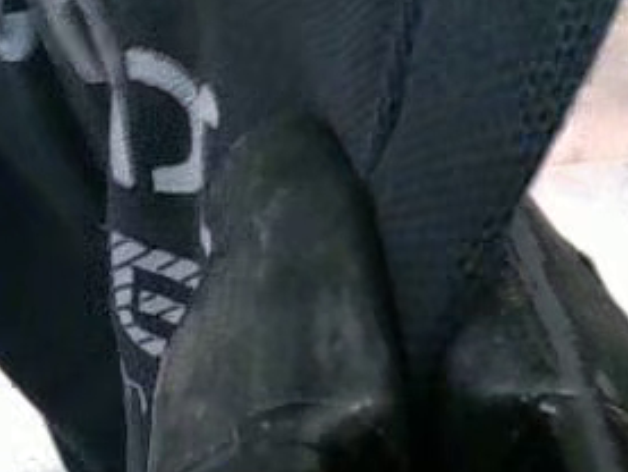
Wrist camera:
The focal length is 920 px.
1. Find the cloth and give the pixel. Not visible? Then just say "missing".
(413, 114)
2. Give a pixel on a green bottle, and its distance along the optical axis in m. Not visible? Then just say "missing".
missing
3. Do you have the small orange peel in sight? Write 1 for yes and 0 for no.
0
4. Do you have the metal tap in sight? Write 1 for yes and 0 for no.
0
